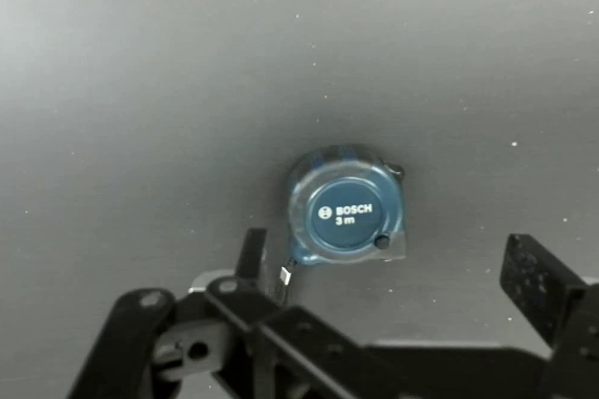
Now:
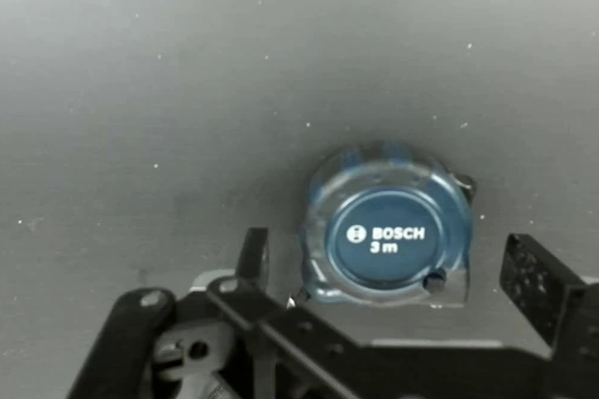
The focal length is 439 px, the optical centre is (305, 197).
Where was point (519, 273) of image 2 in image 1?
on the gripper
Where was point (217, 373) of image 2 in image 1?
on the gripper
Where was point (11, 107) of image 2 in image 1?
hidden
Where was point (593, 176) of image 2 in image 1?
hidden
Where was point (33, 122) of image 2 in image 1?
hidden
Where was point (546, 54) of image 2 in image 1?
[529, 222]
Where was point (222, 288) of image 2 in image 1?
on the gripper
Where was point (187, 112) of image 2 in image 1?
[312, 299]
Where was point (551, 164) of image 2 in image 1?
hidden
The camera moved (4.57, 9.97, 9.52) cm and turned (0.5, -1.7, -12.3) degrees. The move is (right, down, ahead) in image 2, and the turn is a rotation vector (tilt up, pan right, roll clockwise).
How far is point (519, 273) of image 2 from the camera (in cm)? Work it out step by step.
In image 1: it moves with the camera, so can't triangulate
Depth: about 14.9 cm
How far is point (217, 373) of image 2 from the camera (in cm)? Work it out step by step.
In image 1: it moves with the camera, so can't triangulate
Depth: about 11.5 cm
